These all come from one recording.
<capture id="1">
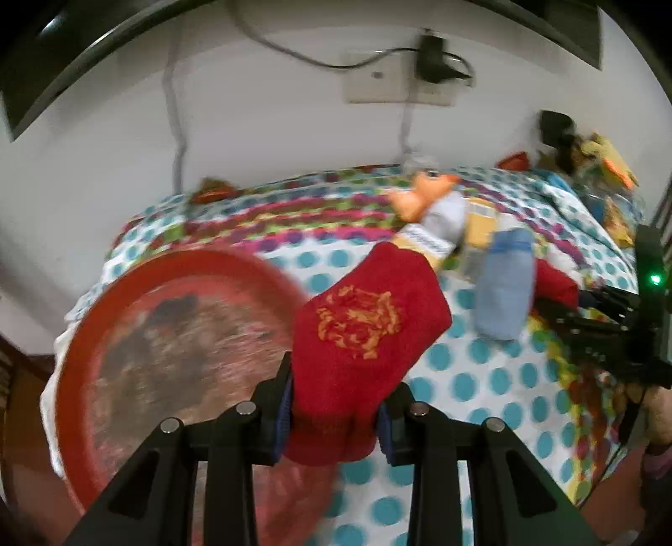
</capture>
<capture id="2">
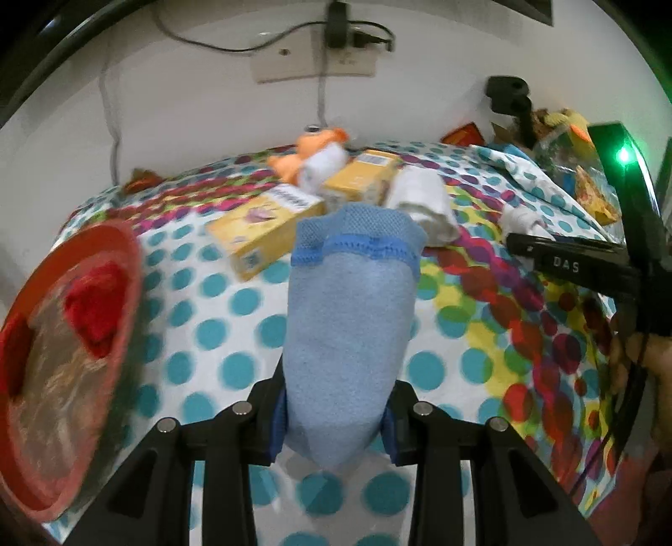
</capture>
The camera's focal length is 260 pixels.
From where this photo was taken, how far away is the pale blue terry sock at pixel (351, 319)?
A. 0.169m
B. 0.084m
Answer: B
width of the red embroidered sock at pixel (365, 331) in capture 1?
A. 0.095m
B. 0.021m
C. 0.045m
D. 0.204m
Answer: C
